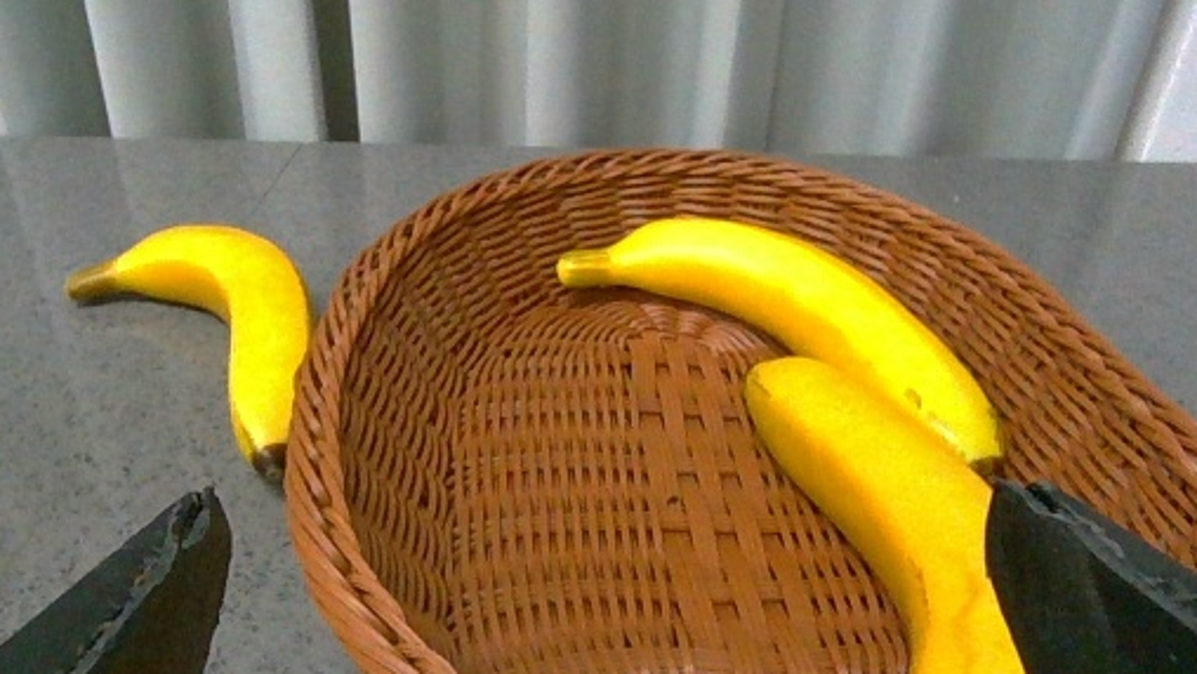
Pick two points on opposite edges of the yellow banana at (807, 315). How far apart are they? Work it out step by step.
Actual size ≈ 15.8 cm
Edges: (626, 236), (984, 394)
Size in the image = √((984 - 626)² + (394 - 236)²) = 391 px
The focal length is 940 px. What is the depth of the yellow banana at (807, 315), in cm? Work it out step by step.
Depth = focal length · actual size / size in the image = 940 · 15.8 / 391 = 38.0 cm
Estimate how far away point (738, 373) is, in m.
0.38
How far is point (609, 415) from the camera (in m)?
0.36
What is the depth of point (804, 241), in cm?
41.6
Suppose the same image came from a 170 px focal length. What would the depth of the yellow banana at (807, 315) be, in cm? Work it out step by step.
Depth = focal length · actual size / size in the image = 170 · 15.8 / 391 = 6.9 cm
